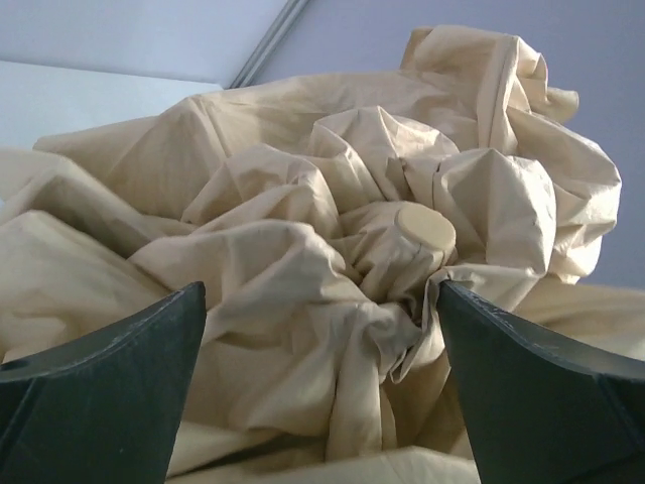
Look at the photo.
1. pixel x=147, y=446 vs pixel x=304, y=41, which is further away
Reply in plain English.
Comparing how far pixel x=147, y=446 and pixel x=304, y=41 are from the camera, the farther is pixel x=304, y=41.
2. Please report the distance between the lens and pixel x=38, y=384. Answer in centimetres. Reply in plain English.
The camera is separated from pixel x=38, y=384 by 6.5 cm.
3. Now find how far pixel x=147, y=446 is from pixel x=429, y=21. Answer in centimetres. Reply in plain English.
Pixel x=429, y=21 and pixel x=147, y=446 sit about 80.7 cm from each other.
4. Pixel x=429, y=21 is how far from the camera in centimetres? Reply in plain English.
The distance between the lens and pixel x=429, y=21 is 72.4 cm.
